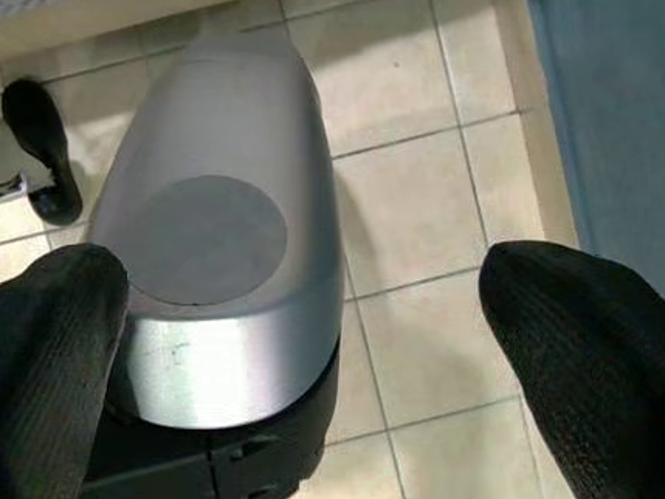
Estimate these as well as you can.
> Need to know the nearer one: point (534, 352) or point (285, 391).
[A] point (534, 352)
[B] point (285, 391)
[A]
> camera to point (171, 426) distance pls
[A] 3.8 centimeters
[B] 7.9 centimeters
[C] 16.7 centimeters
[D] 1.8 centimeters
[C]
> distance from camera to point (37, 70)?
[A] 101.6 centimeters
[B] 47.6 centimeters
[C] 69.5 centimeters
[C]
